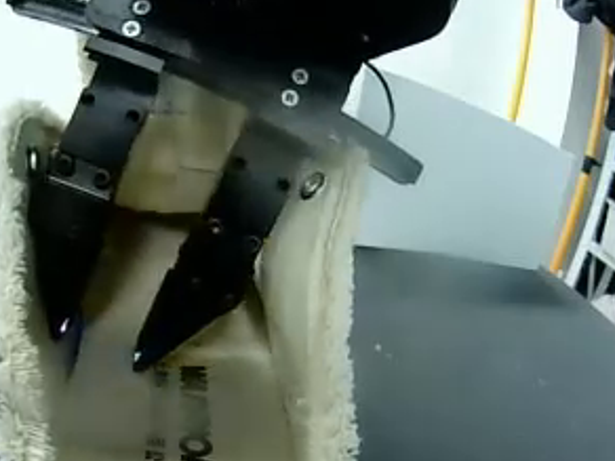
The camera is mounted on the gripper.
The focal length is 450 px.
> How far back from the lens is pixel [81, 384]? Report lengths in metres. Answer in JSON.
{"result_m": 0.113}
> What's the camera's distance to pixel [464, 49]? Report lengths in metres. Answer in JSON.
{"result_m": 1.573}
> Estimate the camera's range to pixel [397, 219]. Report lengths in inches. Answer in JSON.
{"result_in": 14.6}
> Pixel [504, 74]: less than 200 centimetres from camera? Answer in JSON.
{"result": true}
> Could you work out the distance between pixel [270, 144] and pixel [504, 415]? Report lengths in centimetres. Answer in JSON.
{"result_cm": 17.2}
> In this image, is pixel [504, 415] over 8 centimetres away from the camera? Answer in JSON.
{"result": true}
